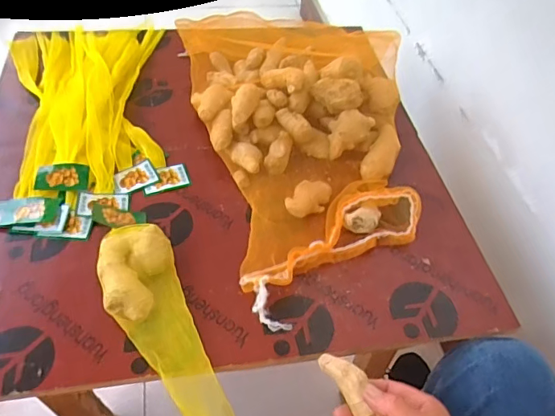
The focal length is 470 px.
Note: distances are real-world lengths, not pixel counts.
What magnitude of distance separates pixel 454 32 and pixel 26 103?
0.728 m

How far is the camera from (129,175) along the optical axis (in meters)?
0.592

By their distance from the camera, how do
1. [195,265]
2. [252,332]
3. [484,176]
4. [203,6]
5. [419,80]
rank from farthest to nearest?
[203,6] > [419,80] > [484,176] > [195,265] > [252,332]

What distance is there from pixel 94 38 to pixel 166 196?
0.354 metres

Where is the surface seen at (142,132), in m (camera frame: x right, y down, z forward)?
(-0.179, -0.100, 0.626)

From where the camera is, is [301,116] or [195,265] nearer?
[195,265]

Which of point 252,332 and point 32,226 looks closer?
point 252,332

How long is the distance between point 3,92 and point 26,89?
32 millimetres

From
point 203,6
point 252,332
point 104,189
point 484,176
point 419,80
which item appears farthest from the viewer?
point 203,6

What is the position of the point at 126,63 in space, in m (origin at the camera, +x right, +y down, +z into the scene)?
(-0.232, -0.222, 0.726)

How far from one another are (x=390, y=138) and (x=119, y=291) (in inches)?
15.14

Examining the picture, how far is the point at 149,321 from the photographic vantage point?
1.477 ft

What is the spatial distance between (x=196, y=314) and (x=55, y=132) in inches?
12.51

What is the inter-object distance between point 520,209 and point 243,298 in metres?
0.465

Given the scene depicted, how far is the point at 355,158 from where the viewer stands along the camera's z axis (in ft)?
2.081

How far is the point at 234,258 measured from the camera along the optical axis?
0.527 metres

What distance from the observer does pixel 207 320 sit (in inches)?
18.44

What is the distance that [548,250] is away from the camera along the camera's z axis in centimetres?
66.2

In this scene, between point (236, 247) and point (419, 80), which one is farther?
point (419, 80)

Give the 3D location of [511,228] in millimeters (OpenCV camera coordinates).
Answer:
(365, 32, 734)

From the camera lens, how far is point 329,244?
0.523m

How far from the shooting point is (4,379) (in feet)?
1.387

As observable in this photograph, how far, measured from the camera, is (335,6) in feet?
4.928
